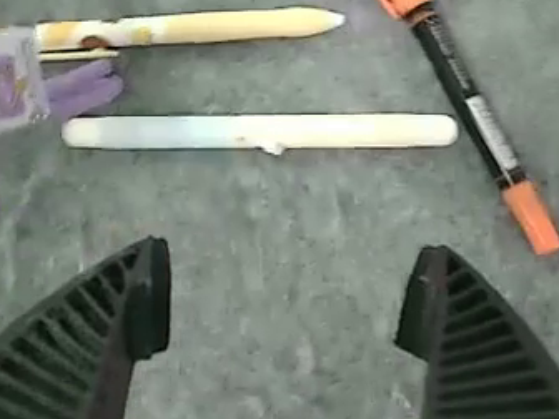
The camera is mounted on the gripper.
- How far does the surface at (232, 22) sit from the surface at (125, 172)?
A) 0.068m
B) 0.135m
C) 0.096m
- A) 0.068m
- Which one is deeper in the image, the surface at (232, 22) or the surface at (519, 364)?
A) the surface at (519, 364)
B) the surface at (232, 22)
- B) the surface at (232, 22)
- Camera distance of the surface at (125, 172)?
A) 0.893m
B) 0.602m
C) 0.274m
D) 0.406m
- C) 0.274m
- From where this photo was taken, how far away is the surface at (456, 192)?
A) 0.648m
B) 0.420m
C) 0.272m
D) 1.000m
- C) 0.272m
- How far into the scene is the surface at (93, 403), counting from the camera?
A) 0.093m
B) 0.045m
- A) 0.093m
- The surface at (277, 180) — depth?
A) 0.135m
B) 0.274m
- B) 0.274m
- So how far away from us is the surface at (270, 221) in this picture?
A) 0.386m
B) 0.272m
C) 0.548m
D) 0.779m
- B) 0.272m
